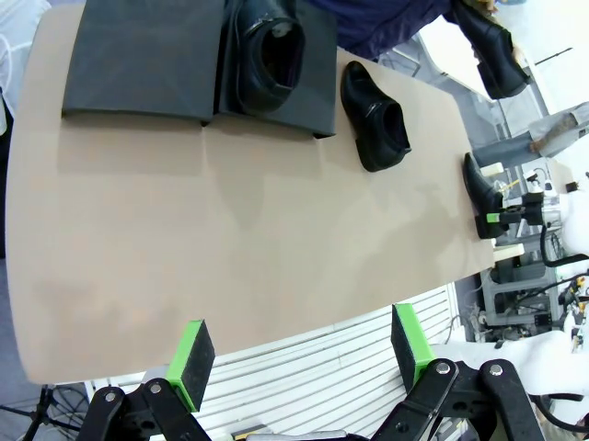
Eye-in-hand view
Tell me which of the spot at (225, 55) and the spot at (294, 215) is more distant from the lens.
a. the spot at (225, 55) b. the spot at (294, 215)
b. the spot at (294, 215)
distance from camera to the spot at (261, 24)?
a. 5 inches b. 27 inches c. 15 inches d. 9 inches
c. 15 inches
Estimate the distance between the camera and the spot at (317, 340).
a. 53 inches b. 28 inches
b. 28 inches
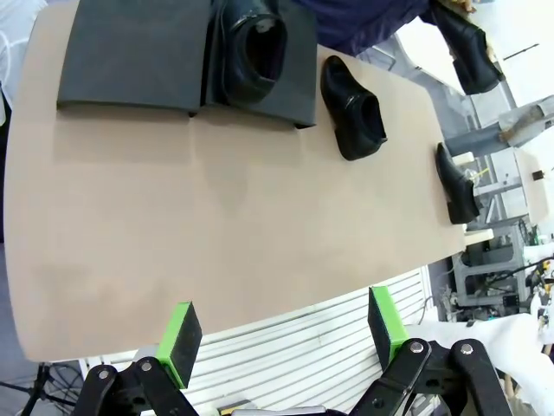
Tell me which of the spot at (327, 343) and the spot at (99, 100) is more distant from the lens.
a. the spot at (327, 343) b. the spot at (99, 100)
a. the spot at (327, 343)
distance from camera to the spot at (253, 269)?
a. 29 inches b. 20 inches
b. 20 inches
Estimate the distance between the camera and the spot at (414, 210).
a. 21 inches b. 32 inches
b. 32 inches
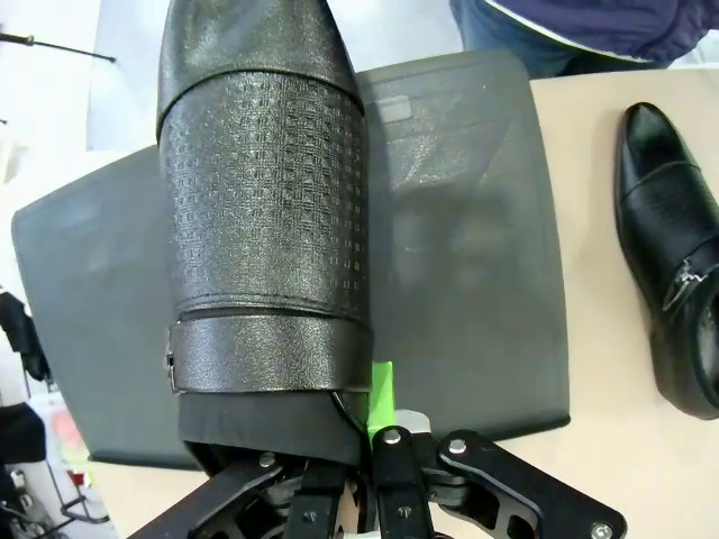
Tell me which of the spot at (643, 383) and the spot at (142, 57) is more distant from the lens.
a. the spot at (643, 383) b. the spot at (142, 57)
b. the spot at (142, 57)
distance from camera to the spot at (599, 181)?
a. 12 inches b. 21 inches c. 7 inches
a. 12 inches
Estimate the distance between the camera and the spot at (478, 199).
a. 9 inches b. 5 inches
a. 9 inches
